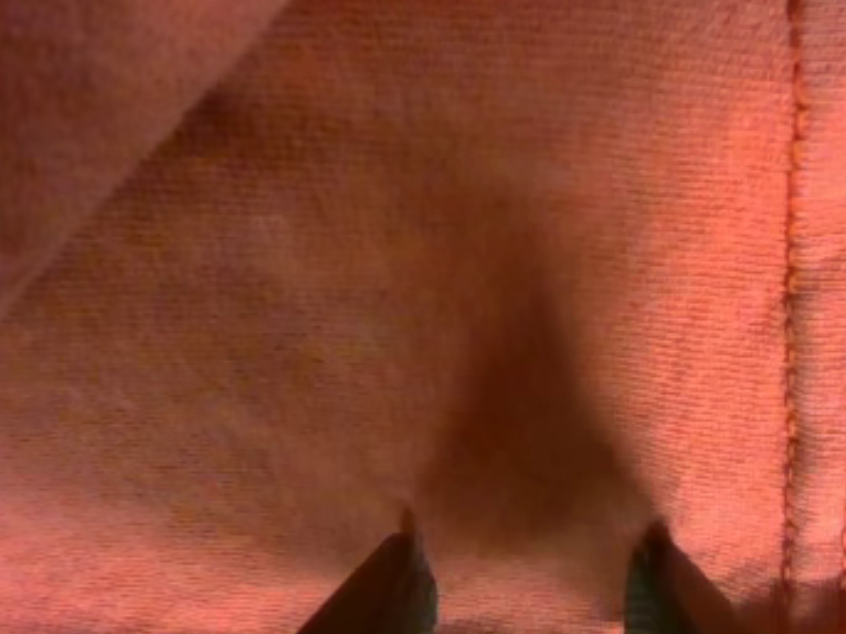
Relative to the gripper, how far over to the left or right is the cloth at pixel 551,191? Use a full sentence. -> Taken left-right from the claw, the cloth at pixel 551,191 is located 0.003 metres to the right.
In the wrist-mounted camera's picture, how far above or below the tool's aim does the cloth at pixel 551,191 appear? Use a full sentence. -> In the eye-in-hand camera, the up/down gap between the gripper's aim and the cloth at pixel 551,191 is 0.047 metres up.
